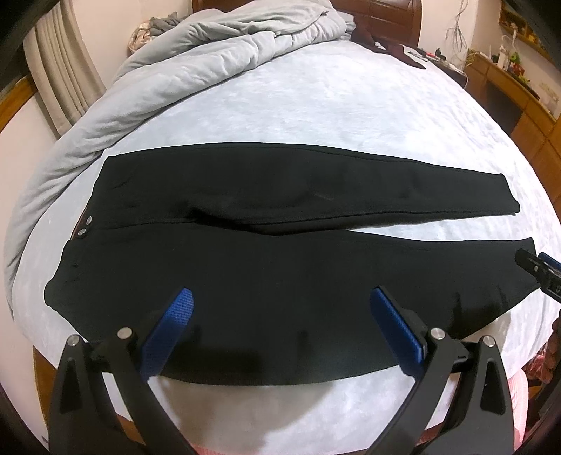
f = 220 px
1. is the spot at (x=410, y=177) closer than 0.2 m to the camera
nope
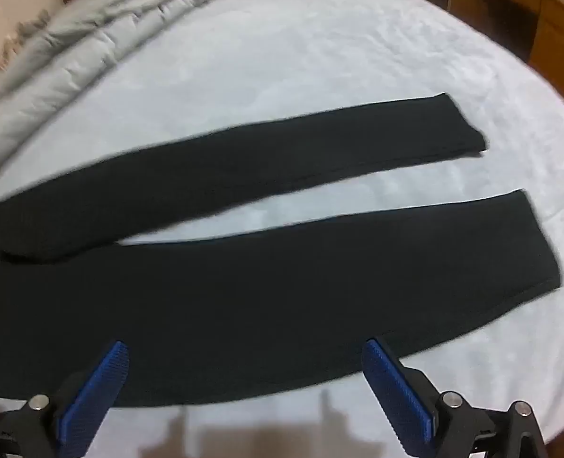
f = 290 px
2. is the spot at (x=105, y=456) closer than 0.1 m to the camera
nope
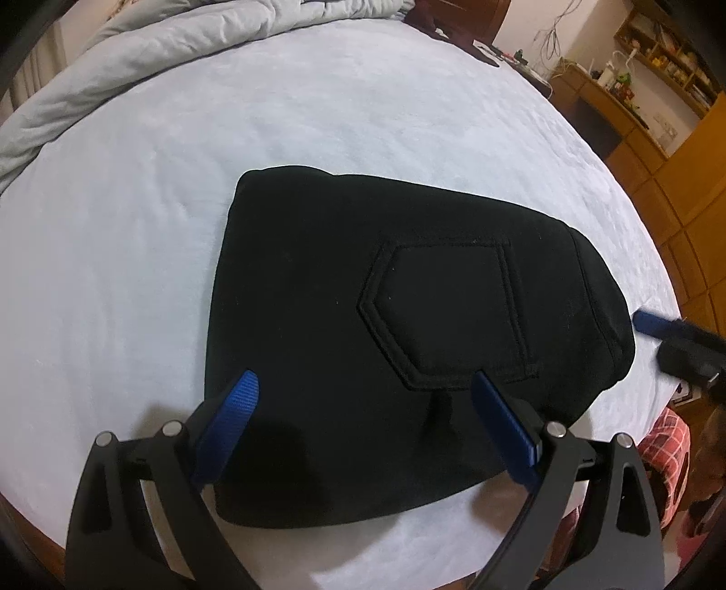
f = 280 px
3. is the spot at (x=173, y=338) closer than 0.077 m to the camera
nope
